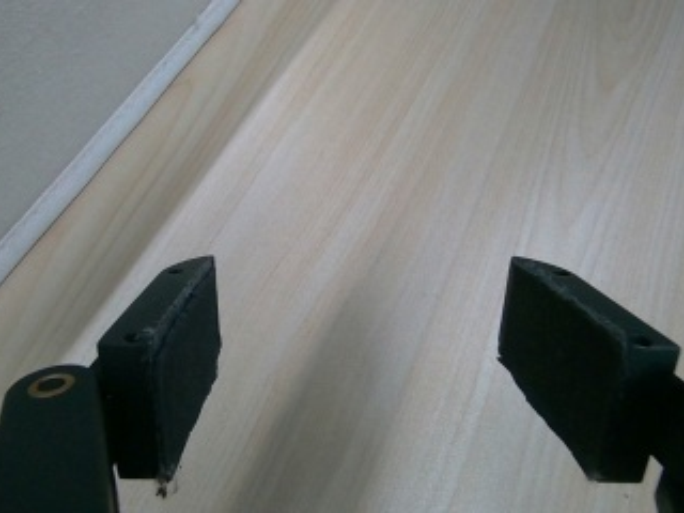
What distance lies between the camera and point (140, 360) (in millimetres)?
65

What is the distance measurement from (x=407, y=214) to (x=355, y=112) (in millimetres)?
52

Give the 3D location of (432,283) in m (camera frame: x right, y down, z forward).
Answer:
(0.034, 0.010, 0.176)

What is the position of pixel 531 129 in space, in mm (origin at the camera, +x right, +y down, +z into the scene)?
(84, -57, 210)

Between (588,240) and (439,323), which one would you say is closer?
(439,323)

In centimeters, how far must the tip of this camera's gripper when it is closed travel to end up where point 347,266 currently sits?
6.0

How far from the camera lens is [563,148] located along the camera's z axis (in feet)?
0.683

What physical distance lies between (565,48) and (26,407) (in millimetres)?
261

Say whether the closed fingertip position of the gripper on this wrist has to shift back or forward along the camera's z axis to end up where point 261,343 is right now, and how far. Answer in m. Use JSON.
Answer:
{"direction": "forward", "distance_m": 0.045}

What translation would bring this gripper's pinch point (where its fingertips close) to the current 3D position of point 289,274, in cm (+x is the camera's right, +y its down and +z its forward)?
(-2.3, -0.1, 5.5)

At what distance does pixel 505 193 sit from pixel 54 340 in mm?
178

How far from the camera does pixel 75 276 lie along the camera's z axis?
0.158 meters

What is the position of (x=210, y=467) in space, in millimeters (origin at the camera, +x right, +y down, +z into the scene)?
(-41, 66, 142)

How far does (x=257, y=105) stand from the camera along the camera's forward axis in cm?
19.5

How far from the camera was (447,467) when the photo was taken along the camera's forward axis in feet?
0.498

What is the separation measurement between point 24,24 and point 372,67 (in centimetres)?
13.7

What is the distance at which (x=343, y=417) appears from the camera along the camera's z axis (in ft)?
0.502

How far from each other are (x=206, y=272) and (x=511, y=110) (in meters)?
0.173

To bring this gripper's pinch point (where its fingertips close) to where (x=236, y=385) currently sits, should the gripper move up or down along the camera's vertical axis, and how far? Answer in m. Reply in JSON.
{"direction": "down", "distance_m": 0.035}

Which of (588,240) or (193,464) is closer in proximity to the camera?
(193,464)

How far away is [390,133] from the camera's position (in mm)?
199

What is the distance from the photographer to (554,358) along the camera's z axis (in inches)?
3.38

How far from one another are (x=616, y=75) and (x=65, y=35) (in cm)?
23.7

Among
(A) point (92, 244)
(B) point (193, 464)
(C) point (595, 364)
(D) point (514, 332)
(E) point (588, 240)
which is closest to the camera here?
(C) point (595, 364)

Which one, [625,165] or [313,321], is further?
[625,165]

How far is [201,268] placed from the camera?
0.092m

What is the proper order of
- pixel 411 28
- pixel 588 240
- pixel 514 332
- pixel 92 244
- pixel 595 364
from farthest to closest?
1. pixel 411 28
2. pixel 588 240
3. pixel 92 244
4. pixel 514 332
5. pixel 595 364
